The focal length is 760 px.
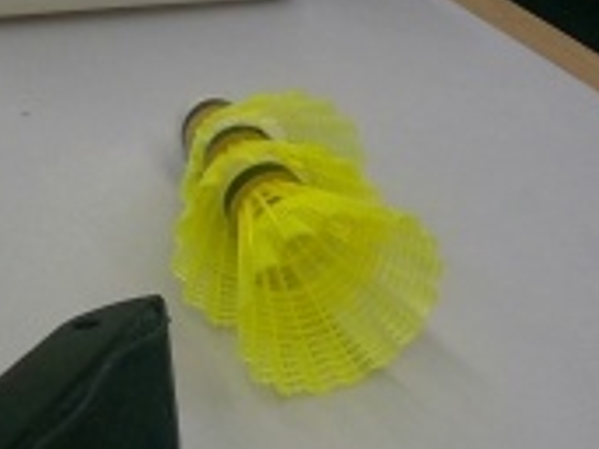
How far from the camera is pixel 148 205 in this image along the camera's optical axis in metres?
0.288

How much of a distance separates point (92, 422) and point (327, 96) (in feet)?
1.017

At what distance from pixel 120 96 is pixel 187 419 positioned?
171 millimetres

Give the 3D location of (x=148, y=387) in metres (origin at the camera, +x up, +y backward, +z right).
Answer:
(-0.019, -0.089, -0.017)

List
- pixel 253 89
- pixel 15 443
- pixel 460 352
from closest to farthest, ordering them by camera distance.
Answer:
pixel 15 443 < pixel 460 352 < pixel 253 89

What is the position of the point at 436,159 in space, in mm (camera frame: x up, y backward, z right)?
(29, -345, 63)

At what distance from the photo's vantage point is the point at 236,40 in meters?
0.401

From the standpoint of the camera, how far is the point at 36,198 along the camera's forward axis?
0.282 metres

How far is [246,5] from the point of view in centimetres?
43.5

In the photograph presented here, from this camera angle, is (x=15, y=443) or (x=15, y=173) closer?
(x=15, y=443)

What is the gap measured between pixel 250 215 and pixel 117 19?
209 mm

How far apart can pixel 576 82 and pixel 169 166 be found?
0.255 m

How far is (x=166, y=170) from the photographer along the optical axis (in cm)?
30.6

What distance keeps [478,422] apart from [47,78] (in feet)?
0.756

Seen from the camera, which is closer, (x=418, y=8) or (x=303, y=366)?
(x=303, y=366)

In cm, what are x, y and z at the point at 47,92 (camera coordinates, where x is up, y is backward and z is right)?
(5.3, -33.4, -10.0)

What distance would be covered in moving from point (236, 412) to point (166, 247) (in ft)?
0.241

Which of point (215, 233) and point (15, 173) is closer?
point (215, 233)

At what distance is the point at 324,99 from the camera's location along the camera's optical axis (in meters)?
0.369

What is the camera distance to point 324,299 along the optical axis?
23.5 cm

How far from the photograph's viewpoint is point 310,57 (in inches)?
15.74

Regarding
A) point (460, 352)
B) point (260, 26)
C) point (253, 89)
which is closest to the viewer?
point (460, 352)

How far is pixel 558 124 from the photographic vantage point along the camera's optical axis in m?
0.392
